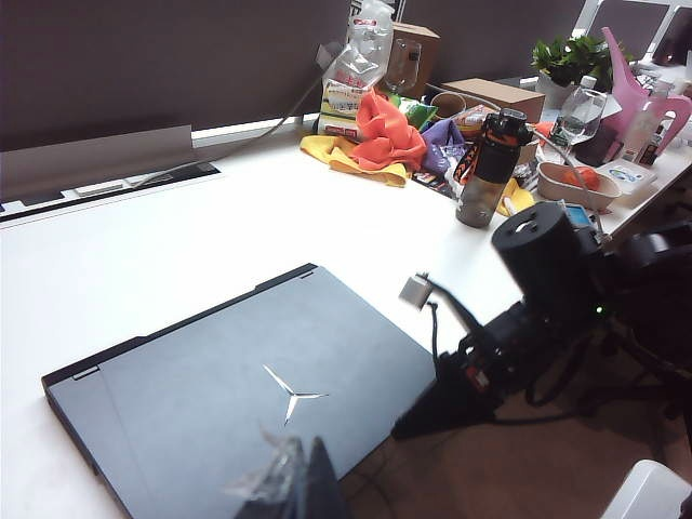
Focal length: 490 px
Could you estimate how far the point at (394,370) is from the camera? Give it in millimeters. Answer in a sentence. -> It's about 580 millimetres away.
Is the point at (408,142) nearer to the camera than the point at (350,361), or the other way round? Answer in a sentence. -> The closer one is the point at (350,361).
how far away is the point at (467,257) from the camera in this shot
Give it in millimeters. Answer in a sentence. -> I'd say 855 millimetres.
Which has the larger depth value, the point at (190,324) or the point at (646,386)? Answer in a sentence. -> It would be the point at (646,386).
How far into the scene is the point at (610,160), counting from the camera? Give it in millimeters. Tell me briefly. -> 1391 millimetres, roughly.
